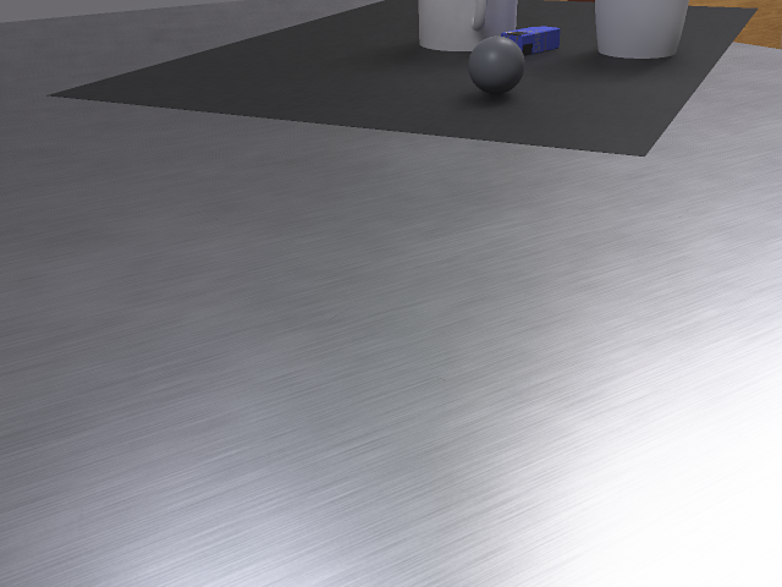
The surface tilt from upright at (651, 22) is 7°.
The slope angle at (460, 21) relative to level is 89°.
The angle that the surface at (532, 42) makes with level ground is 90°.
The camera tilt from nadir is 65°.
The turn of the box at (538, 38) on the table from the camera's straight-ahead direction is 47°.
